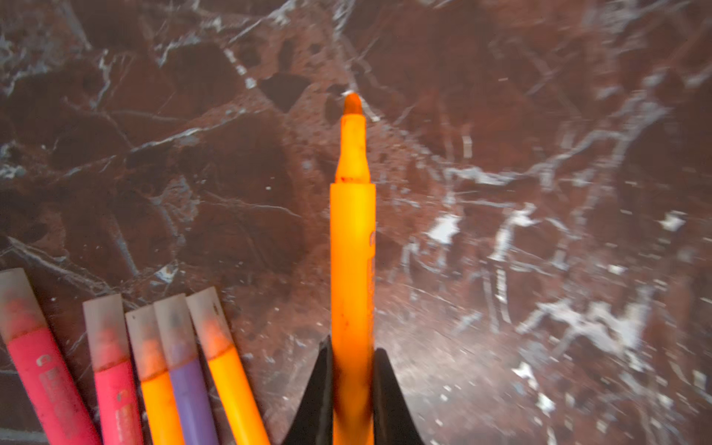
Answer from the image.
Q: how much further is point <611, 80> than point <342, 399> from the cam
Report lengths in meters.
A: 0.090 meters.
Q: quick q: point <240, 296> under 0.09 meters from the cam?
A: No.
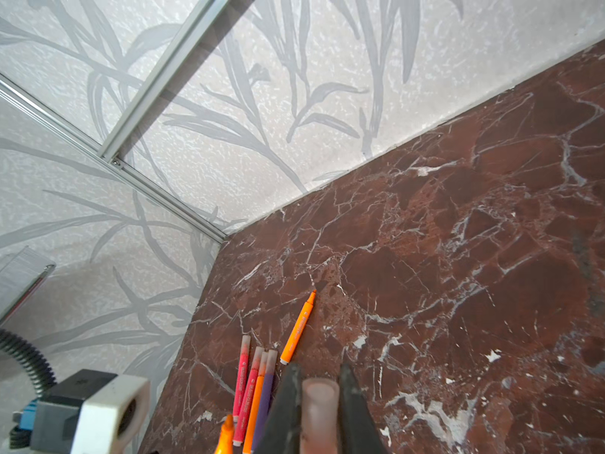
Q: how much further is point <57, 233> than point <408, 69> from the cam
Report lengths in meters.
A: 0.166 meters.
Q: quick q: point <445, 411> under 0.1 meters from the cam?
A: No.
